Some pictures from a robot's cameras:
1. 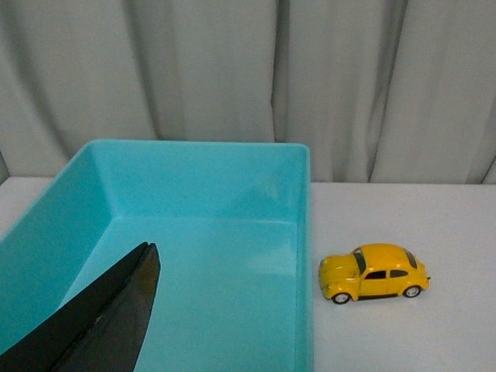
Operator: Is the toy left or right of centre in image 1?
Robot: Right
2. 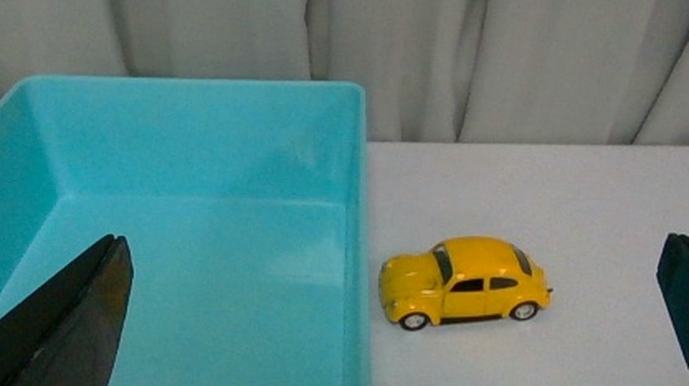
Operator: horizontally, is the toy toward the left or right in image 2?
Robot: Right
